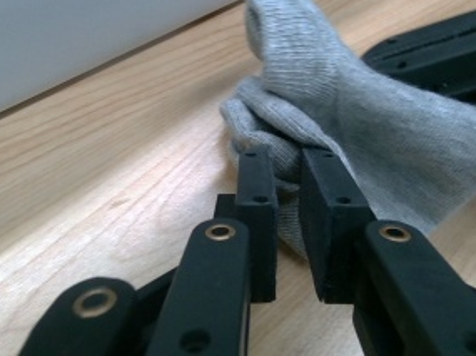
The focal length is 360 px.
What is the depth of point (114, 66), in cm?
15.0
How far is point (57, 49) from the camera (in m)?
0.125
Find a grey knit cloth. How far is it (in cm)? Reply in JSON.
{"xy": [421, 144], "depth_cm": 9.0}
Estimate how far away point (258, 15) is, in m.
0.093
